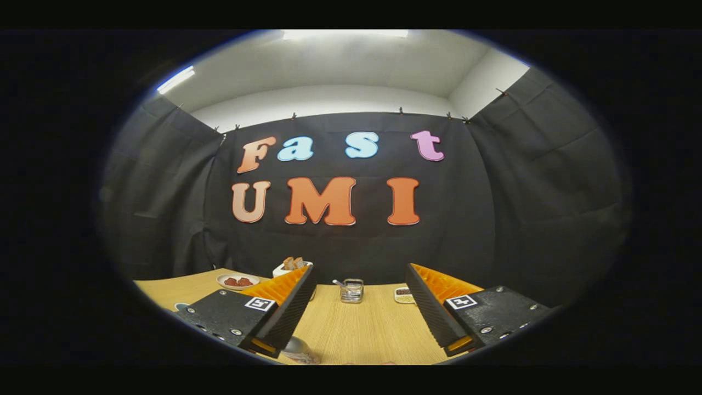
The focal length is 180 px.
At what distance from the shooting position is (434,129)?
0.940m

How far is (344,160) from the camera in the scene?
93.0 centimetres

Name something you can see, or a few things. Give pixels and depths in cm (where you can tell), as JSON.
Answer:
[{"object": "wooden table", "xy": [362, 329], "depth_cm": 40.4}, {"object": "small dish", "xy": [404, 295], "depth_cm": 63.7}, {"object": "small clear glass cup", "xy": [351, 291]}]

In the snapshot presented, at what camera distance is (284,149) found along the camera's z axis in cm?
96.8

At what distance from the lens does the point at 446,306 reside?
73 mm

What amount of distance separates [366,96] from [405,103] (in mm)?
449

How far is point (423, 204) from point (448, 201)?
0.149m

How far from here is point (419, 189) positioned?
88.9 centimetres

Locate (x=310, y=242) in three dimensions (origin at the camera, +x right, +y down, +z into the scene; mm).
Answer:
(-241, 220, 884)

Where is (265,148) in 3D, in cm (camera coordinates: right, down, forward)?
(-58.5, -40.8, 98.8)

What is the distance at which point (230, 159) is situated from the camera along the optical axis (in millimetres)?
1009

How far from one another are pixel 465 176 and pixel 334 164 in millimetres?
739

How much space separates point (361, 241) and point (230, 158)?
3.627 ft

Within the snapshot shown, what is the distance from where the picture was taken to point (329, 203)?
35.43 inches

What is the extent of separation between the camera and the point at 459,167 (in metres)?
0.895
